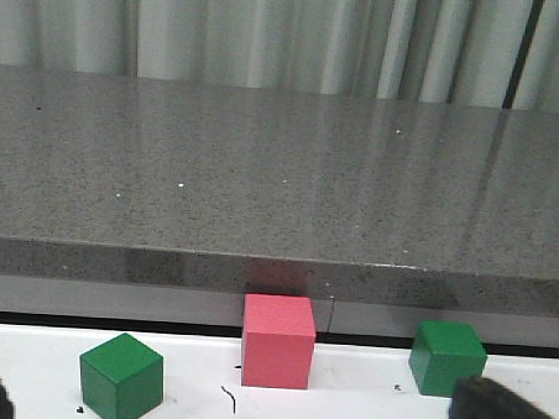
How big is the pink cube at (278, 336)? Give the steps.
Real size ≈ 8.0 cm
Edges: (275, 387), (281, 297)
Apparent size = √((281 - 275)² + (387 - 297)²) = 90 px
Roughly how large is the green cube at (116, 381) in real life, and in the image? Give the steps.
Real size ≈ 7.3 cm
Edges: (84, 402), (160, 355)
Apparent size = √((160 - 84)² + (402 - 355)²) = 89 px
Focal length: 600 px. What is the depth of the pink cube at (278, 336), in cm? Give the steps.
Depth = focal length × real size / apparent size = 600 × 8.0 / 90 = 53.3 cm
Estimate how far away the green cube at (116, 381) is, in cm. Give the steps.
Depth = focal length × real size / apparent size = 600 × 7.3 / 89 = 49.2 cm
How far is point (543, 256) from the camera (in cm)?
59.4
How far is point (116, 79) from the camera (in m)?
1.051
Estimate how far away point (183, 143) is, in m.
0.793
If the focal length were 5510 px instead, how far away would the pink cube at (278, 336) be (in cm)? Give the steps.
Depth = focal length × real size / apparent size = 5510 × 8.0 / 90 = 489.8 cm
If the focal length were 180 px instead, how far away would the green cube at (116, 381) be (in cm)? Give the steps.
Depth = focal length × real size / apparent size = 180 × 7.3 / 89 = 14.8 cm
